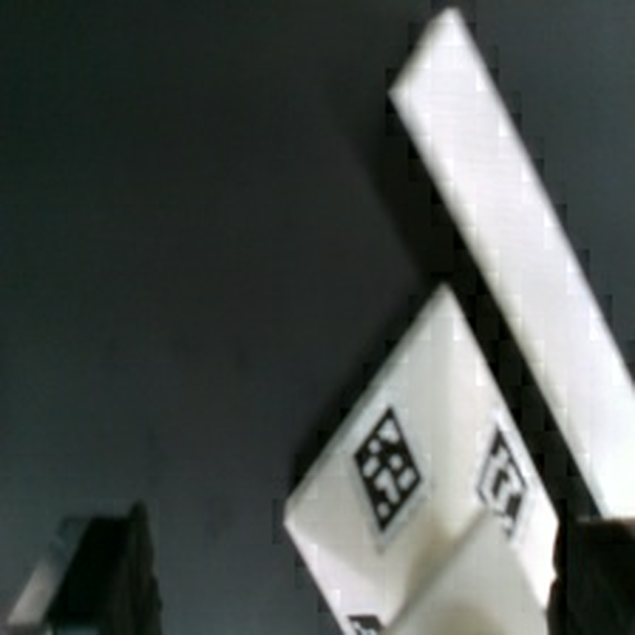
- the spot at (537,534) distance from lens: 17.5 cm
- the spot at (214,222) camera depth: 17.7 cm
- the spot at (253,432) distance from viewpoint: 18.9 cm
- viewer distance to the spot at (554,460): 18.7 cm
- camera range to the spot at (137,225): 17.8 cm
